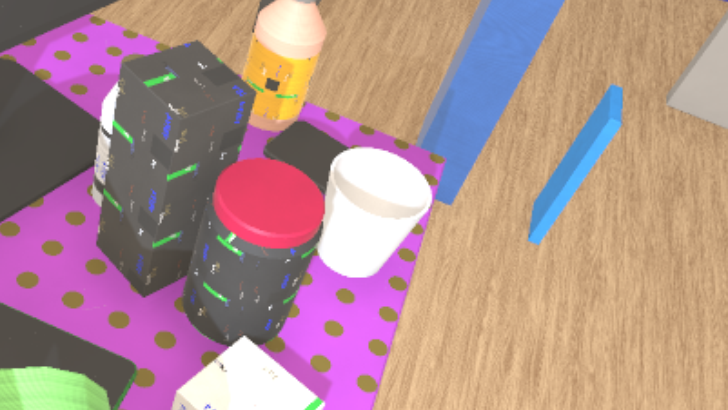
The box at column 167, row 158 and the phone at column 11, row 340 are 0.182 metres apart.
The range from the camera to the box at column 167, row 158 is 0.576 metres.
The camera's distance to the jar at column 253, row 251 comes out to 0.589 metres.
Of the spot at column 545, row 265 and the phone at column 11, row 340, the more remote from the camera is the spot at column 545, row 265.
The depth gap between the spot at column 378, row 162 and the farther spot at column 371, row 82 is 1.981 metres.
